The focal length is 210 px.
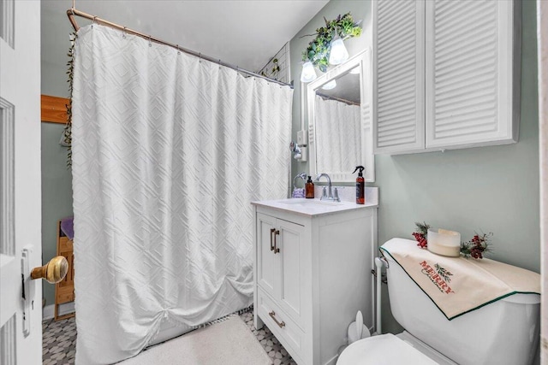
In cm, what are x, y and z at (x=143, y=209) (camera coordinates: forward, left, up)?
(139, 85, -18)

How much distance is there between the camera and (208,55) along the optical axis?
2242 mm

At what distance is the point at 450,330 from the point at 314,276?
21.2 inches

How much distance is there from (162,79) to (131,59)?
19 cm

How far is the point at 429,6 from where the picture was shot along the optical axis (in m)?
0.91

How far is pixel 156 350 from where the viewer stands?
1.37 m

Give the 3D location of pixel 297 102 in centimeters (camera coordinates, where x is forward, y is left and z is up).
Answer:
(207, -23, 78)

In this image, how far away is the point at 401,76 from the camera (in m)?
1.01

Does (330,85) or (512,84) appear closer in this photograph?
(512,84)

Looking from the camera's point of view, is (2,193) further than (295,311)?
No

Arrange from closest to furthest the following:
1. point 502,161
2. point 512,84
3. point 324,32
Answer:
1. point 512,84
2. point 502,161
3. point 324,32

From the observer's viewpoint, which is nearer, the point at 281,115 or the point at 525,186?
the point at 525,186

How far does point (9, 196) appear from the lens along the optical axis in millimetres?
414

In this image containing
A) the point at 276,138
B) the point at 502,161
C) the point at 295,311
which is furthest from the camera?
the point at 276,138

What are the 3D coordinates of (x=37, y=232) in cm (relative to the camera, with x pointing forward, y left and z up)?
(50, 56, -12)

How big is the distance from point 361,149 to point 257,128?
0.89m

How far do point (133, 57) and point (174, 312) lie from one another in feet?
5.62

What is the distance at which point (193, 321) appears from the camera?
154cm

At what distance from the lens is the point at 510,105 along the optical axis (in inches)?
28.2

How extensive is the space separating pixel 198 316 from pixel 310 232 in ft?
3.84

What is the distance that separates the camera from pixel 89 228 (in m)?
1.24

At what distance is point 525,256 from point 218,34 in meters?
2.49

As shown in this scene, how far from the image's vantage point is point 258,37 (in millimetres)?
2014
